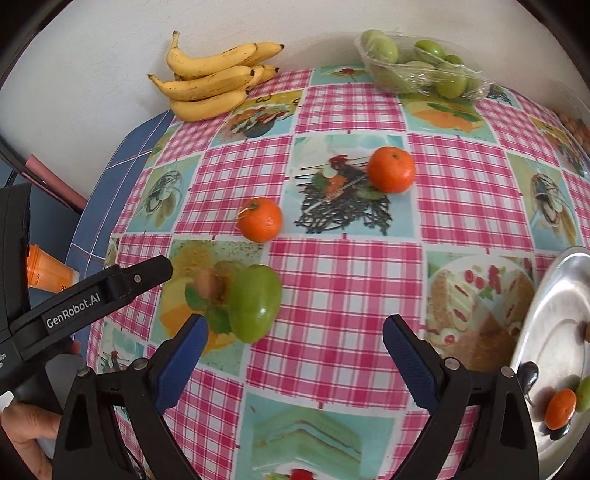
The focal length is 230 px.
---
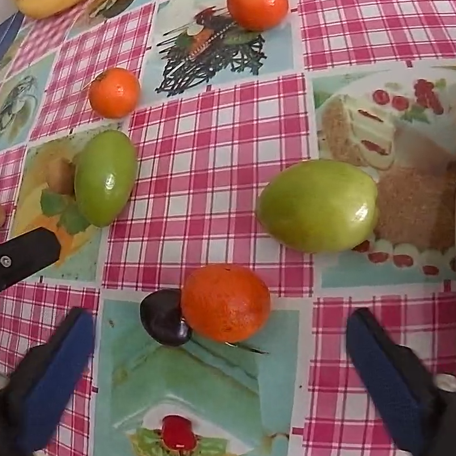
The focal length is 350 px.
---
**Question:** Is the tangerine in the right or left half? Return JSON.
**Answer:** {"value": "left"}

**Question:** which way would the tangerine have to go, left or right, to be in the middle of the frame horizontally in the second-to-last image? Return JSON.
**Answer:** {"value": "left"}

